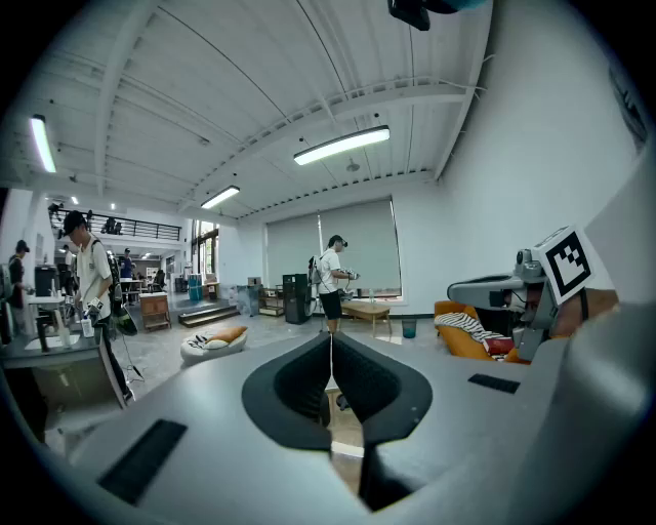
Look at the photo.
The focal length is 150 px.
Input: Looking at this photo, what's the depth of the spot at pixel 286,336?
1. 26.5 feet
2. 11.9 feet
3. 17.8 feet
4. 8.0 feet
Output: 4
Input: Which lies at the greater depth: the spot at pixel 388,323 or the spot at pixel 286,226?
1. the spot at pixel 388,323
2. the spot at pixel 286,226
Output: 2
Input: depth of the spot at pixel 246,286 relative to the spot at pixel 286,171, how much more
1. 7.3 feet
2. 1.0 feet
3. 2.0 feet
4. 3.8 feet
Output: 4
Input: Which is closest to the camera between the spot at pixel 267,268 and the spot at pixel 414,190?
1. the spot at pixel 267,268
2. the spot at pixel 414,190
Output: 2
